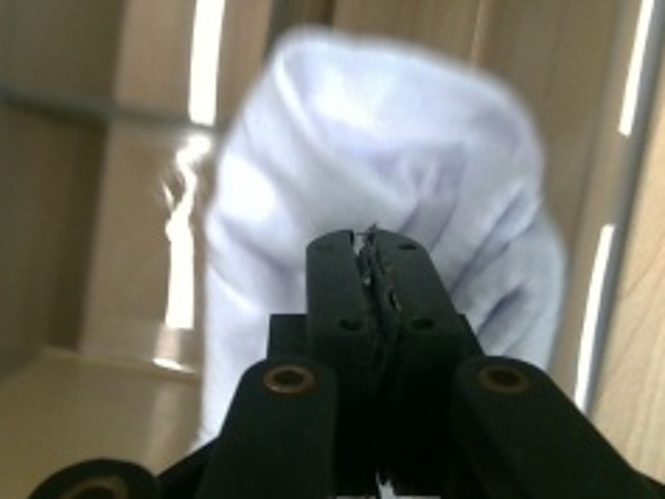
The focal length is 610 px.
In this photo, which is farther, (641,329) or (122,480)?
(641,329)

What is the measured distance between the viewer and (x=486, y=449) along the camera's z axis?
0.064 meters

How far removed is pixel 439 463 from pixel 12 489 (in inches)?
3.16

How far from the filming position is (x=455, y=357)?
8.0cm

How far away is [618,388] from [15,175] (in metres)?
0.178

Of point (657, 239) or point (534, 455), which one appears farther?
point (657, 239)

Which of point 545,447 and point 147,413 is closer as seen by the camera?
point 545,447

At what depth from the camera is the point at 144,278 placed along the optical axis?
0.179 metres

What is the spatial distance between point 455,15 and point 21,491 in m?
0.160

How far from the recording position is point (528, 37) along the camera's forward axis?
0.154 metres

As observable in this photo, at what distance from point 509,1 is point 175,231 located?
115 mm

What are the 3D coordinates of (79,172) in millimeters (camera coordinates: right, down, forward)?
(-75, -23, 175)

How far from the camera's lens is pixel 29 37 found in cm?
13.8

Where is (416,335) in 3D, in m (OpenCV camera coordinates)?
(0.011, 0.011, 0.079)

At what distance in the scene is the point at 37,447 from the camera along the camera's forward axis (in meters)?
0.127

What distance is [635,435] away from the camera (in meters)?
0.188

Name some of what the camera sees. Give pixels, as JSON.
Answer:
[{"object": "cloth", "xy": [383, 217]}]

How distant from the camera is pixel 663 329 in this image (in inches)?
7.30
